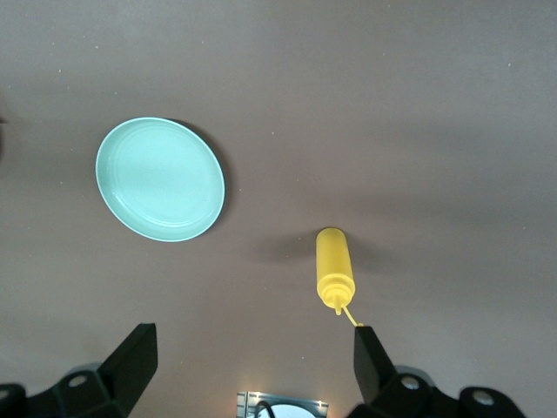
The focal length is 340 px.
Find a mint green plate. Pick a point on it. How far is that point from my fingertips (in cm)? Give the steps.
Where the fingertips would meet: pixel (258, 333), depth ≈ 16.4 cm
Mint green plate: pixel (159, 176), depth ≈ 52.2 cm
Ahead = object depth − fingertip depth = 52.2 − 16.4 = 35.8 cm
Right of the fingertips ≈ -17.7 cm
Down from the fingertips ≈ -11.3 cm
Distance = √(ahead² + right² + down²) = √(35.8² + (-17.7)² + (-11.3)²) = 41.5 cm
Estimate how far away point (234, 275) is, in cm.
59.4
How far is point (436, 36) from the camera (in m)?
0.417
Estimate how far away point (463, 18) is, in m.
0.407
